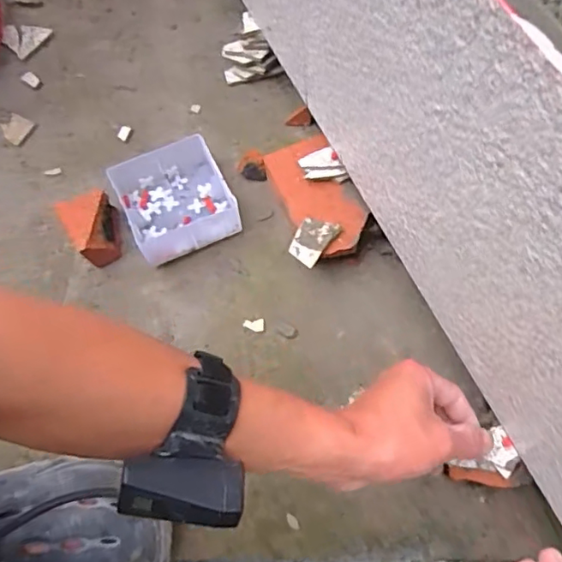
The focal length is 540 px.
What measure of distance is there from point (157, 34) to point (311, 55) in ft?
1.07

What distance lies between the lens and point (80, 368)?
0.32 metres

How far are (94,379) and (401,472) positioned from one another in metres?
0.21

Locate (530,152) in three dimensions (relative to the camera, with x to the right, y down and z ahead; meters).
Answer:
(0.115, -0.059, 0.240)

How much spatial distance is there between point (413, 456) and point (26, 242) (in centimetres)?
48.1

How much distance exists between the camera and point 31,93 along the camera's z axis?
0.69 metres

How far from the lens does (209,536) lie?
493 millimetres

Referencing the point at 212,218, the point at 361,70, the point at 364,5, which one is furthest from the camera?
the point at 212,218

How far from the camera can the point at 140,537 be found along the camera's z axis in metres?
0.46

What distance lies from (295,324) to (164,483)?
0.27 meters

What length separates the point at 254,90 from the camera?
67.0 cm

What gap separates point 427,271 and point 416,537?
243 millimetres

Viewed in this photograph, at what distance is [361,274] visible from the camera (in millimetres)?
578

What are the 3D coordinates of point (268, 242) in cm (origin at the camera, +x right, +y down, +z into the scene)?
(-1.2, -4.3, 59.6)

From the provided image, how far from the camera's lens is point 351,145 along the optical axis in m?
0.48

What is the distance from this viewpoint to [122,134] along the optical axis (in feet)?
2.14

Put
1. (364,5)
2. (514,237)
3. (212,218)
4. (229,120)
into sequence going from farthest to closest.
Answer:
(229,120) > (212,218) > (364,5) > (514,237)

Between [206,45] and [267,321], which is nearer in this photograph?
[267,321]

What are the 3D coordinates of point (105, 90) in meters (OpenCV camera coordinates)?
(-0.215, -0.237, 0.684)

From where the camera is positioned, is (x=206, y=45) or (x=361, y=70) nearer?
(x=361, y=70)

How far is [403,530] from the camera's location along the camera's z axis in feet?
1.61

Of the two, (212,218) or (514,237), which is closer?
(514,237)

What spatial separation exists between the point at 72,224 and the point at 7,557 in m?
0.30
